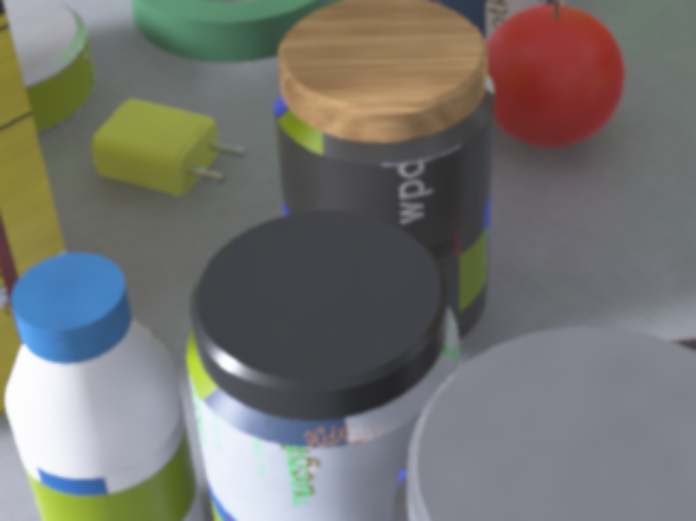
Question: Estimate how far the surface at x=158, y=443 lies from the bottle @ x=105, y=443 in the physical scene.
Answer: 1.8 cm

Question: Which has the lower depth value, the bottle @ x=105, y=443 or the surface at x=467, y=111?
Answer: the bottle @ x=105, y=443

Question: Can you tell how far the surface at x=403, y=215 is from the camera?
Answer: 44.4 cm

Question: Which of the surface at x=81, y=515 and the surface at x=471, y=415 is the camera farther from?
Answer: the surface at x=81, y=515

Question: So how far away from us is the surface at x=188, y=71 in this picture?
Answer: 65.1 cm

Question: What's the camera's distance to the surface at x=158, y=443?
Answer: 38.0 cm

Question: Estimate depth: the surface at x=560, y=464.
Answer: 27.0 cm

